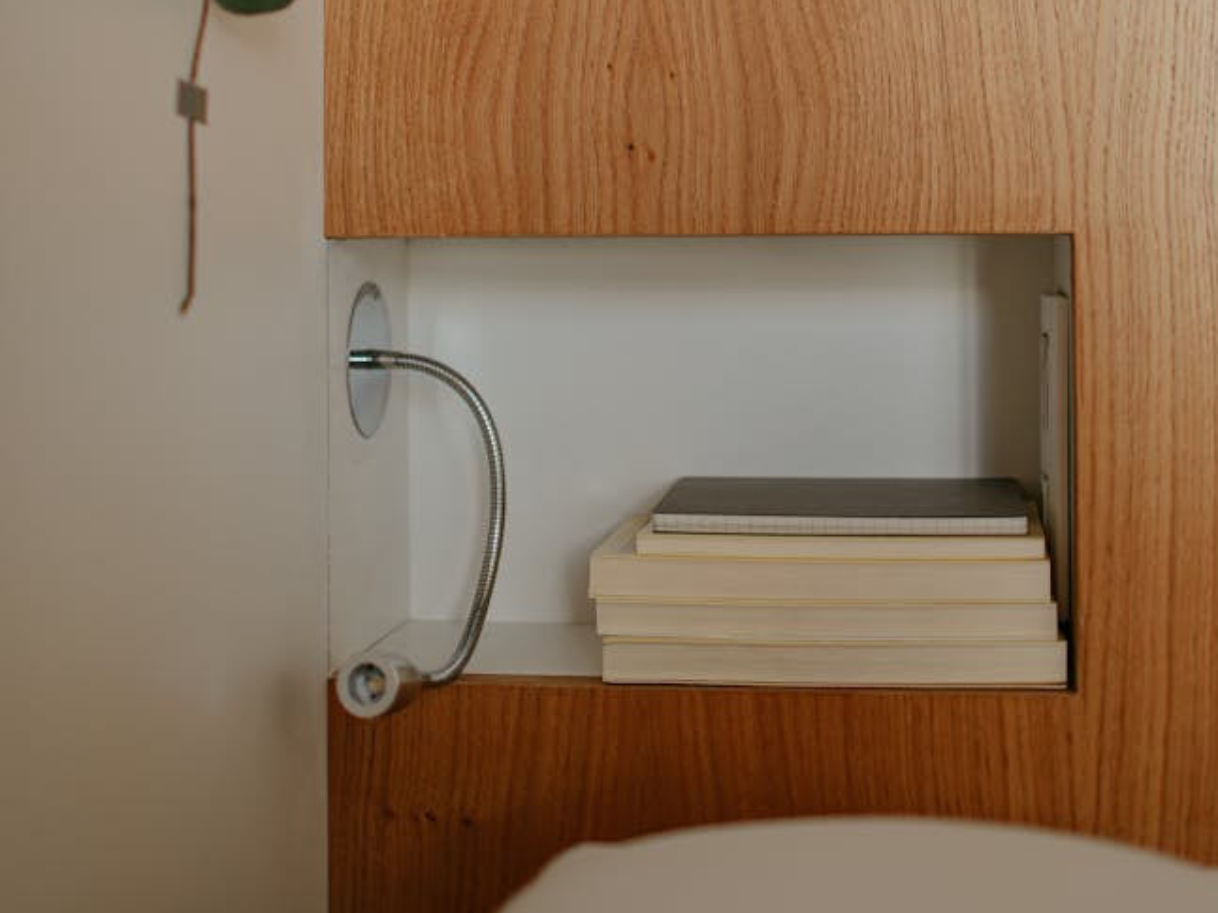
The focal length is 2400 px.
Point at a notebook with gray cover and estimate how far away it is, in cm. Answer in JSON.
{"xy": [844, 505], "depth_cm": 120.5}
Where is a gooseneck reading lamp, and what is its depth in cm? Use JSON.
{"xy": [369, 400], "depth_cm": 124.6}
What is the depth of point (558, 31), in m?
1.167
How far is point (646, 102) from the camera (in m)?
1.163
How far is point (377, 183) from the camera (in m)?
1.172
